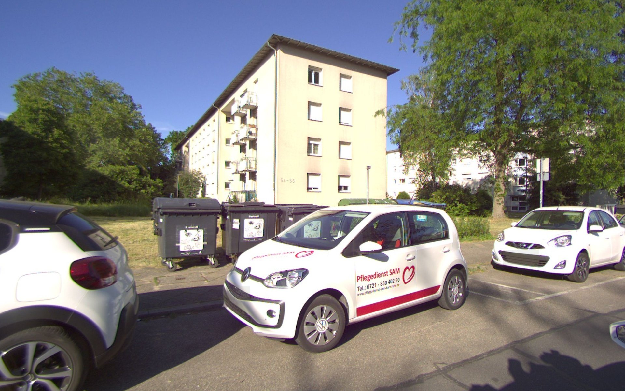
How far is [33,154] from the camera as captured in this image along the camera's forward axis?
33683 mm

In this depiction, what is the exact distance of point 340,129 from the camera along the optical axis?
2722cm

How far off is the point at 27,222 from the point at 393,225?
383 centimetres

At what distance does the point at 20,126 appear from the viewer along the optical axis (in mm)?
33258

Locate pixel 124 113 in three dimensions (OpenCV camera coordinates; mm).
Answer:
(-33691, -14310, 56766)

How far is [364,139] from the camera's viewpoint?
2838 centimetres

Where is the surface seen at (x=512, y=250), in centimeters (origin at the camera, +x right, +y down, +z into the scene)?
(437, 112, 709)

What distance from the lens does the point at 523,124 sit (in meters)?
20.9

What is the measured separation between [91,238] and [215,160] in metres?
40.3

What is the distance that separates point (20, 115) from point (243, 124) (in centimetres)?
2646

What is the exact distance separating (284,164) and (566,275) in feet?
65.3

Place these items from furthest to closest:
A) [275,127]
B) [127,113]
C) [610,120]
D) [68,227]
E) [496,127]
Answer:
[127,113] > [275,127] > [496,127] > [610,120] > [68,227]

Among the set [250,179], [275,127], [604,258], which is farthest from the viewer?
[250,179]

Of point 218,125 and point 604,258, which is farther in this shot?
point 218,125

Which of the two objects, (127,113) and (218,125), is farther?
(127,113)

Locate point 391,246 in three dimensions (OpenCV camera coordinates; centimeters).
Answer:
(94, 57, 393)

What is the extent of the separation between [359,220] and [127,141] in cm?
6395

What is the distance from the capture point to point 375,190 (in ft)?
95.3

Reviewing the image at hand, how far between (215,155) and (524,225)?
38.4 meters

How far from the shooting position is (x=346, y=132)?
90.0ft

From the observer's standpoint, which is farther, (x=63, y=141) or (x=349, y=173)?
(x=63, y=141)

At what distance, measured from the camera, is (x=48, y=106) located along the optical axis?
3507cm

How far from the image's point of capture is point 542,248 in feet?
21.7
